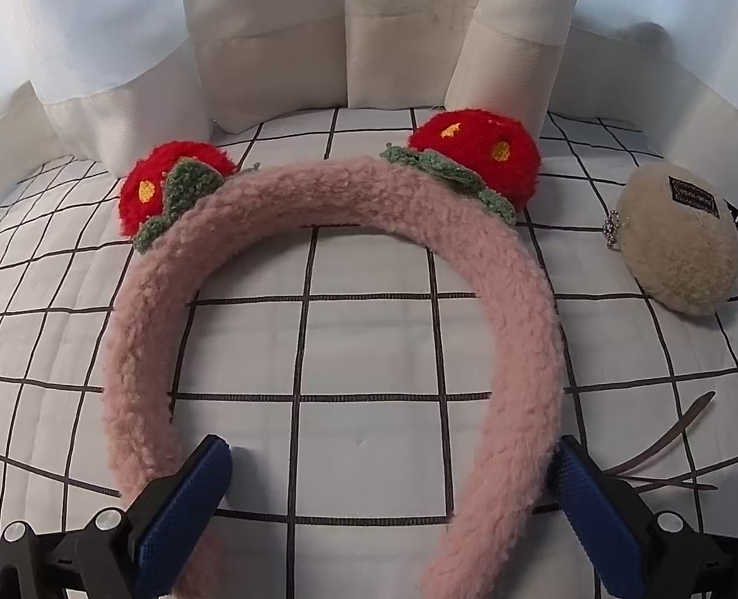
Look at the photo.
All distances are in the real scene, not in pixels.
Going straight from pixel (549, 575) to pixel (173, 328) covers 5.9 inches.
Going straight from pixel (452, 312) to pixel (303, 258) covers 2.4 inches.
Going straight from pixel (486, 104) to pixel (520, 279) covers 4.0 inches.
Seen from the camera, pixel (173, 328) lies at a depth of 5.0 inches.
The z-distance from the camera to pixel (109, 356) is 4.1 inches.
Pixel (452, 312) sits 5.3 inches from the camera.
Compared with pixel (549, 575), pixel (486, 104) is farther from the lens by 3.2 inches.
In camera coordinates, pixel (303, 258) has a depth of 6.0 inches.
